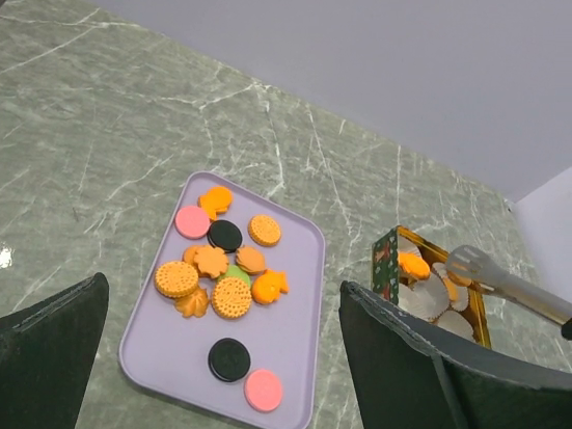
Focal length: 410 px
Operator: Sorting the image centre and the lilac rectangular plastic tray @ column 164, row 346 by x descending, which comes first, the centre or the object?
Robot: the centre
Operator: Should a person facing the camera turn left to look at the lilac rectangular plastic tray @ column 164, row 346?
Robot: no
